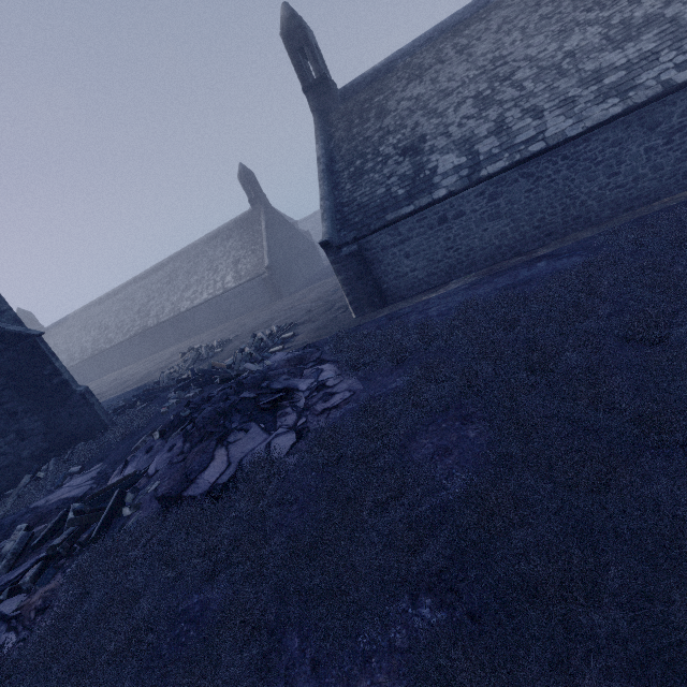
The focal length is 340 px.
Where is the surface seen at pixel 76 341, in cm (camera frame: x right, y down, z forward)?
(-3434, -21, 4422)

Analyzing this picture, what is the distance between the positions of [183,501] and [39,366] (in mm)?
10182

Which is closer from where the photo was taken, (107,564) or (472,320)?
(107,564)

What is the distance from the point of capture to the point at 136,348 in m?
39.3

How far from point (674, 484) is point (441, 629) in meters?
2.29

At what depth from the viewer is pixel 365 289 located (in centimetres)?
1331

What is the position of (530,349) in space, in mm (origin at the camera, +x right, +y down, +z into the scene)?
(3035, 96, 5566)

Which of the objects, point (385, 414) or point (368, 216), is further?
point (368, 216)

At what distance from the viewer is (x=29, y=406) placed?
42.2 ft

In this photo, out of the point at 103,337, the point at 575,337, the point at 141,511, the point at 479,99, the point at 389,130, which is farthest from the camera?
the point at 103,337

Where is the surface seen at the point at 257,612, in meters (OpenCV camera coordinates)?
(-0.90, 2.79, 3.56)

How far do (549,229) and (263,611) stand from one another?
12795 mm

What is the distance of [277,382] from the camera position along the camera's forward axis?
949cm

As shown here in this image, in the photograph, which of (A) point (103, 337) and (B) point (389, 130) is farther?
(A) point (103, 337)

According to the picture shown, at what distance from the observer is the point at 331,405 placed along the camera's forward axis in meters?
7.80

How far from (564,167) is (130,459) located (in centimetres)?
1546

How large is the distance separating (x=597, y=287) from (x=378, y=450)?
18.0 ft

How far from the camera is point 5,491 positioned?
11.6 metres

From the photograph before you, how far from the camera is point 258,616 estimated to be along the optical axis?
11.4ft

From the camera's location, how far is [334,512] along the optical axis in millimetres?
4434

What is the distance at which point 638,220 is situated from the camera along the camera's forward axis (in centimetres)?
978

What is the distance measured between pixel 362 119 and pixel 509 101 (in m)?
6.02

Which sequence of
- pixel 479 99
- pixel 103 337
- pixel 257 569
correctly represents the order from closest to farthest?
pixel 257 569
pixel 479 99
pixel 103 337
